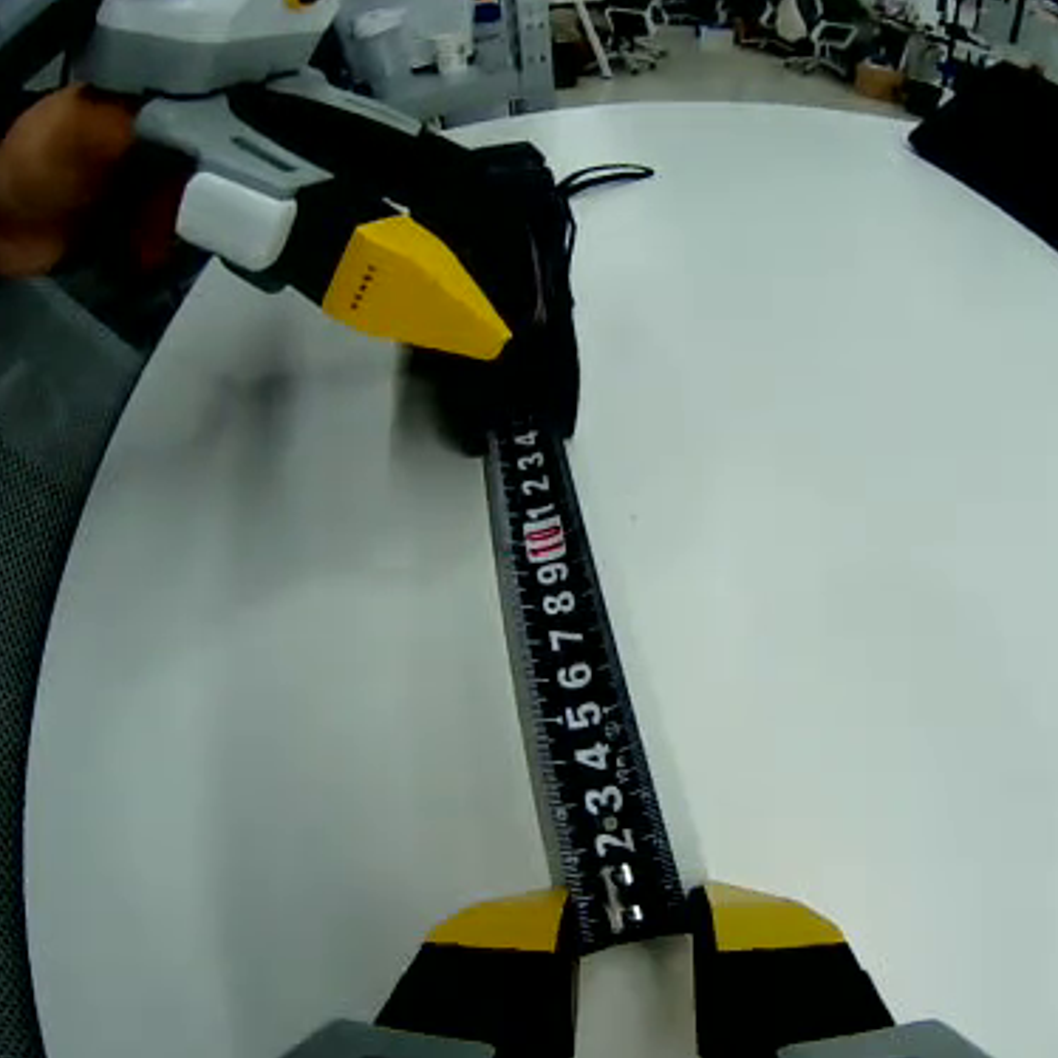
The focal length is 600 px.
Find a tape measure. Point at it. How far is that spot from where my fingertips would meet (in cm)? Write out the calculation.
Where the fingertips would meet: at (635, 882), depth ~ 12.5 cm
Tape measure: at (589, 773), depth ~ 12.3 cm
Ahead = object depth - fingertip depth = 12.3 - 12.5 = -0.2 cm
Right of the fingertips ~ -1.0 cm
Down from the fingertips ~ -2.7 cm
Total distance = sqrt(ahead**2 + right**2 + down**2) = sqrt((-0.2)**2 + (-1.0)**2 + (-2.7)**2) = 2.9 cm
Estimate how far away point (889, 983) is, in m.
0.11
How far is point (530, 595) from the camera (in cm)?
14.6
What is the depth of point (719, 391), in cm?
19.7
